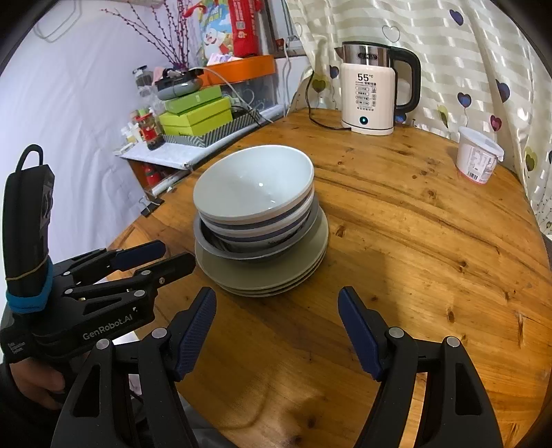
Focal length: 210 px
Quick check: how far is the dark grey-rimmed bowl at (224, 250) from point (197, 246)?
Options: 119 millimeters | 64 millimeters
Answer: 64 millimeters
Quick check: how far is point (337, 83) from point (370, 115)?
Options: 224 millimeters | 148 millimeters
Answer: 224 millimeters
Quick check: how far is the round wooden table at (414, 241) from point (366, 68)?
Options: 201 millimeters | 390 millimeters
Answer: 390 millimeters
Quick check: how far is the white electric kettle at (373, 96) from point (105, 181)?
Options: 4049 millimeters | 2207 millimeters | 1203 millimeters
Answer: 1203 millimeters
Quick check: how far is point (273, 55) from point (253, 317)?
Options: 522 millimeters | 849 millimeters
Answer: 849 millimeters
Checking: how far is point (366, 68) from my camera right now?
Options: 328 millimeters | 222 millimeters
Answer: 328 millimeters
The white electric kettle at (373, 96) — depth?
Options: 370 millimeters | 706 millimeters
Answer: 370 millimeters
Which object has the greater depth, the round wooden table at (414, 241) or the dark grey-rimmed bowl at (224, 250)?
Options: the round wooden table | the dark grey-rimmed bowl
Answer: the round wooden table
